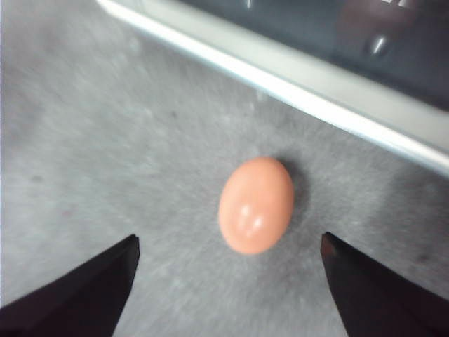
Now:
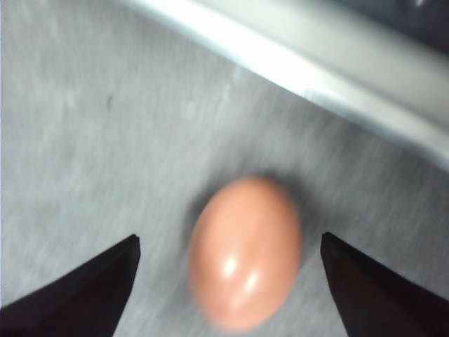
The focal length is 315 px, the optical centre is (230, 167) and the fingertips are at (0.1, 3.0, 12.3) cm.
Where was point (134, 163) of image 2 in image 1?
[187, 155]
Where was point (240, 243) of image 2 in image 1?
[252, 198]
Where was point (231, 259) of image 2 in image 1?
[246, 208]
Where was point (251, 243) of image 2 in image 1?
[259, 198]
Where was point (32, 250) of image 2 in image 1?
[115, 213]
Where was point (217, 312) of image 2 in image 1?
[237, 240]
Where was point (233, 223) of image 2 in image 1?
[248, 185]
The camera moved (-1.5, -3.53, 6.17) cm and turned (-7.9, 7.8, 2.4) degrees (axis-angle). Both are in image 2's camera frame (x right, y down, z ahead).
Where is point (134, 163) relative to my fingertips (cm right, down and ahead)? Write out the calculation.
Match in image 1: (187, 155)
Lens distortion: small
Corrected for the turn = (187, 155) rotated by (7.9, -7.8, -2.4) degrees = (140, 113)
Parallax in y = 113 - 163 = -50 px
Pixels from centre = 113 - 167 = -54 px
Depth = (focal length × move down - pixels from centre × move ahead) / parallax = (315 × (-3.53) - (-54) × 6.17) / (-50) = (-1111.95 - (-333.18)) / (-50) = -778.77 / (-50) = 15.6 cm
Right of the camera = (x - centre x) × depth / focal length = (134 - 230) × 15.6 / 315 = -4.8 cm
Down from the camera = (y - centre y) × depth / focal length = (163 - 167) × 15.6 / 315 = -0.2 cm
Offset = (right, down, depth) - fingertips = (-4.8, -0.2, 15.6) - (0.1, 3.0, 12.3) = (-4.9, -3.2, 3.3) cm
Is that point where the fingertips would close? no
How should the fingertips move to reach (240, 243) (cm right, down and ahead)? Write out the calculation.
Match in image 1: (252, 198)
Lens distortion: small
Corrected for the turn = (252, 198) rotated by (7.9, -7.8, -2.4) degrees = (209, 154)
Parallax in y = 154 - 243 = -89 px
Pixels from centre = 154 - 167 = -13 px
Depth = (focal length × move down - pixels from centre × move ahead) / parallax = (315 × (-3.53) - (-13) × 6.17) / (-89) = (-1111.95 - (-80.21)) / (-89) = -1031.74 / (-89) = 11.6 cm
Right of the camera = (x - centre x) × depth / focal length = (240 - 230) × 11.6 / 315 = 0.4 cm
Down from the camera = (y - centre y) × depth / focal length = (243 - 167) × 11.6 / 315 = 2.8 cm
Offset = (right, down, depth) - fingertips = (0.4, 2.8, 11.6) - (0.1, 3.0, 12.3) = (0.3, -0.2, -0.7) cm
Is that point where the fingertips would close? yes
